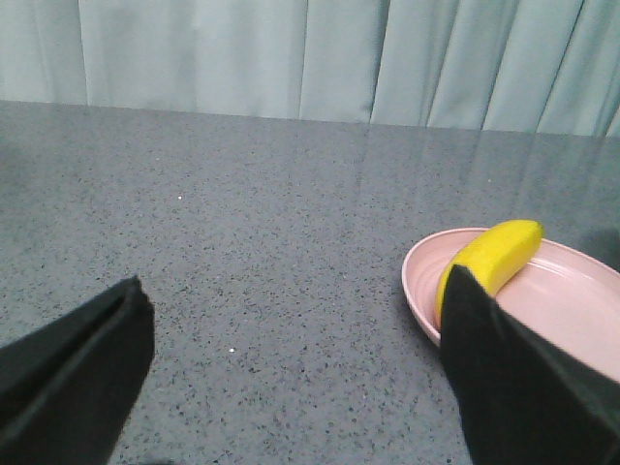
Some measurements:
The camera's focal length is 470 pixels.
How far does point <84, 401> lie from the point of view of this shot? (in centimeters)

8

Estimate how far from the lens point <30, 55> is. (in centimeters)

72

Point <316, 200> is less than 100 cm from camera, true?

yes

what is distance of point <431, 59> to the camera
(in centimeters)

74

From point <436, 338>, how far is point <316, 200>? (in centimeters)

24

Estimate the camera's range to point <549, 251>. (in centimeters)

43

